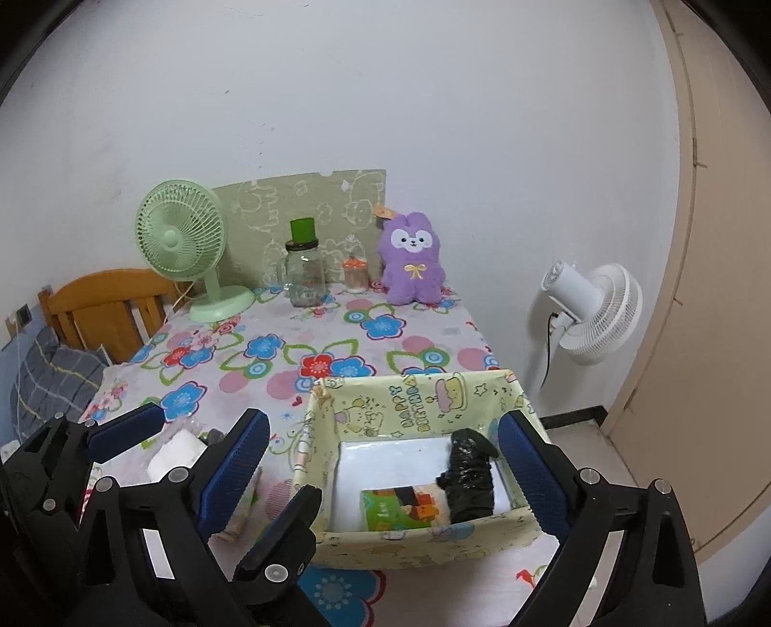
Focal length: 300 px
If image x increased to the left instead, would the x of the white floor fan located at column 593, row 308 minus the x of the plush bunny be negative or positive? negative
To make space for a caption beside the green pack, away from the mint-green desk fan located at column 180, row 240, should the image be padded on the right or left edge? right
Pushing the mint-green desk fan located at column 180, row 240 from its right side in the image, would it travel toward the middle or the edge of the photo? the edge
Which half of the photo could you skip when looking for the white floor fan located at column 593, row 308, left or right? left
If the lens is focused on the white floor fan located at column 593, row 308, should I tell the photographer to turn the focus nearer or farther to sharpen the green pack? nearer
If the robot collected items in top-down order as shown in the photo, which of the mint-green desk fan located at column 180, row 240 or the green pack would be collected later? the green pack
